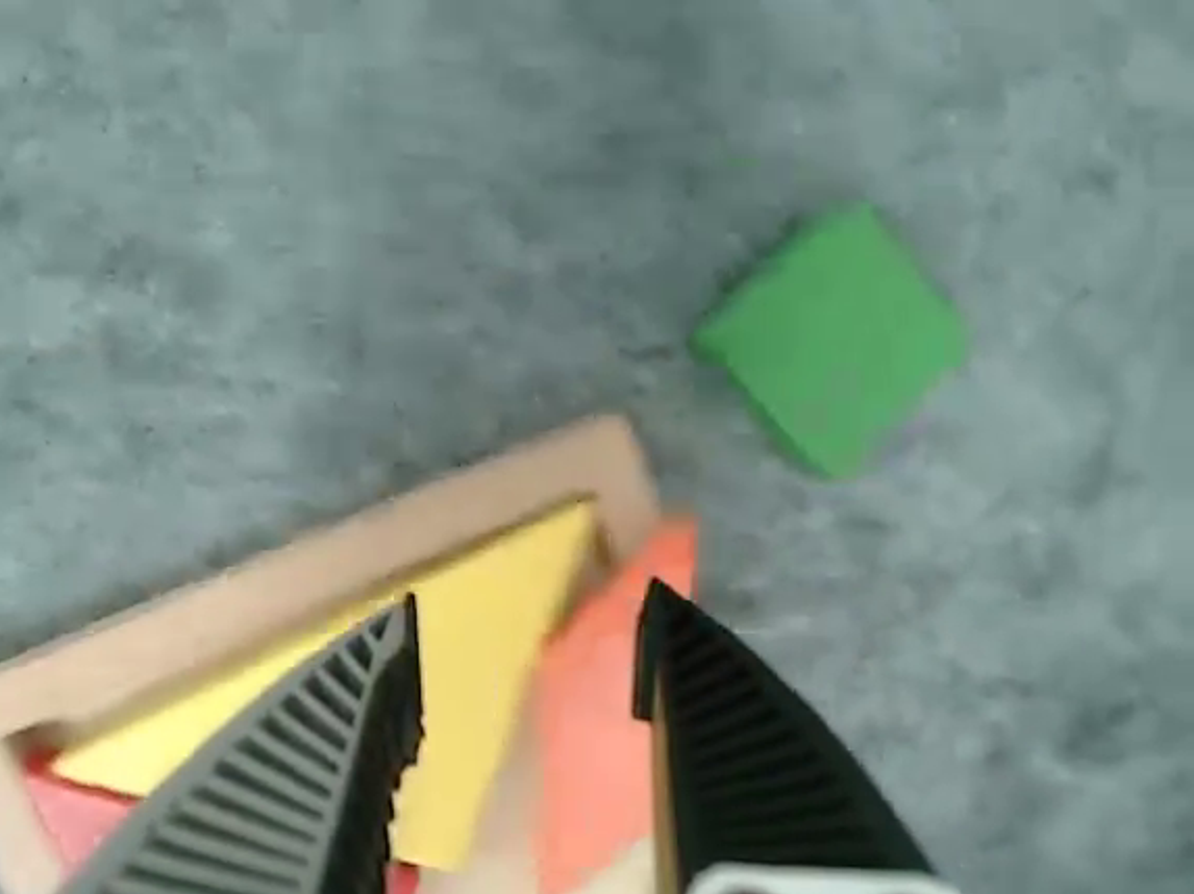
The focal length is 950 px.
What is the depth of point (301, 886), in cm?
7.9
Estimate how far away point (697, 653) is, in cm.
11.1
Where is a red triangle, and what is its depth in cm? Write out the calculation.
Location: (594, 817)
Edge pixels: (571, 891), (627, 562)
Size in pixels = sqrt((627 - 571)^2 + (891 - 562)^2) = 334 px
Real size ≈ 5.5 cm
Depth = focal length * real size / size in pixels = 950 * 5.5 / 334 = 15.6 cm
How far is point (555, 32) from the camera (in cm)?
14.8
